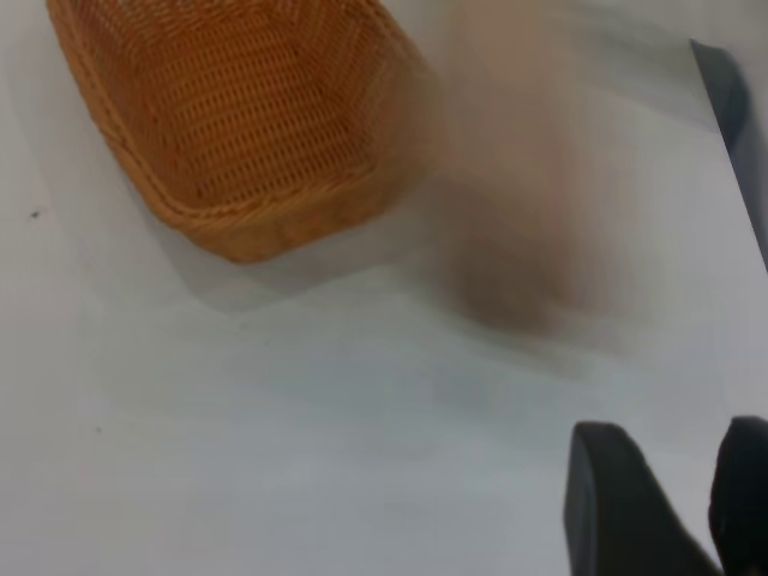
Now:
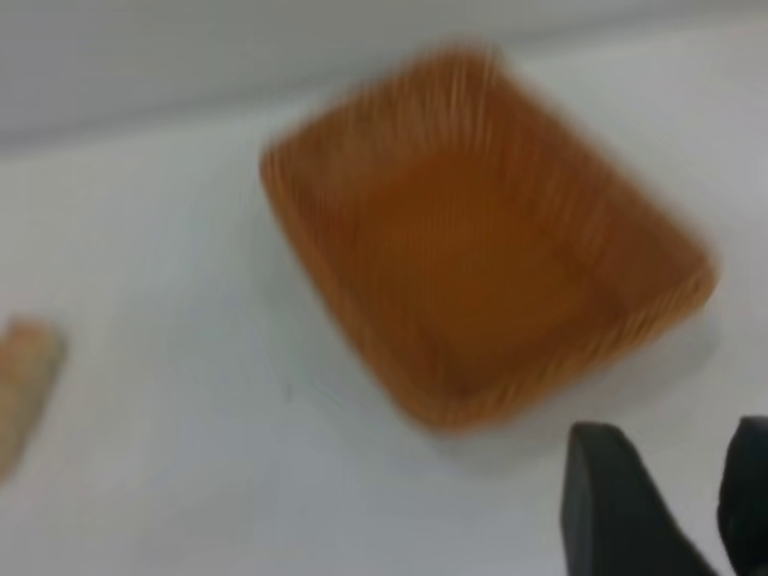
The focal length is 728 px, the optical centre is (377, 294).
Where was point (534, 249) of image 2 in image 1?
[312, 114]
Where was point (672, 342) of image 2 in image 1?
[417, 208]
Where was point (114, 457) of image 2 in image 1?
out of view
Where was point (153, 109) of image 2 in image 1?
out of view
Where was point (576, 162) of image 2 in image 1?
[360, 31]
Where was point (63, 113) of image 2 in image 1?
out of view
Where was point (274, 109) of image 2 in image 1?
out of view
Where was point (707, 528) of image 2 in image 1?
[417, 353]
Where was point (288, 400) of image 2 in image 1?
[33, 212]
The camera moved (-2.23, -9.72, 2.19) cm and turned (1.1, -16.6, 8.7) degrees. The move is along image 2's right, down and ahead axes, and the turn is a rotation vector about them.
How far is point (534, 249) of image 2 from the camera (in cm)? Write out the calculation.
Match in image 1: (312, 114)
Lens distortion: small
Corrected for the turn = (312, 114) rotated by (-1.1, 16.6, -8.7) degrees = (498, 123)
Disparity in y = 123 - 249 = -126 px
Pixels from centre = 123 - 294 = -171 px
Depth = (focal length × move down - pixels from centre × move ahead) / disparity = (728 × (-9.72) - (-171) × 2.19) / (-126) = (-7076.16 - (-374.49)) / (-126) = -6701.67 / (-126) = 53.2 cm
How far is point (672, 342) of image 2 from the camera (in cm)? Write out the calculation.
Match in image 1: (417, 208)
Lens distortion: small
Corrected for the turn = (417, 208) rotated by (-1.1, 16.6, -8.7) degrees = (623, 196)
Disparity in y = 196 - 342 = -146 px
Pixels from centre = 196 - 294 = -98 px
Depth = (focal length × move down - pixels from centre × move ahead) / disparity = (728 × (-9.72) - (-98) × 2.19) / (-146) = (-7076.16 - (-214.62)) / (-146) = -6861.54 / (-146) = 47.0 cm
